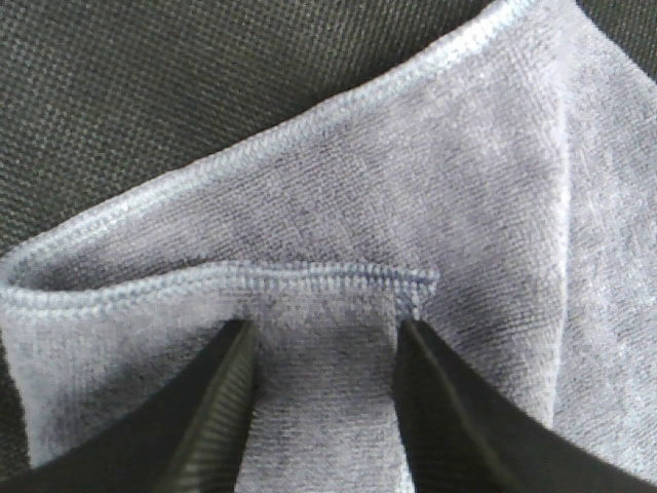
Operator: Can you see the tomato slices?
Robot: no
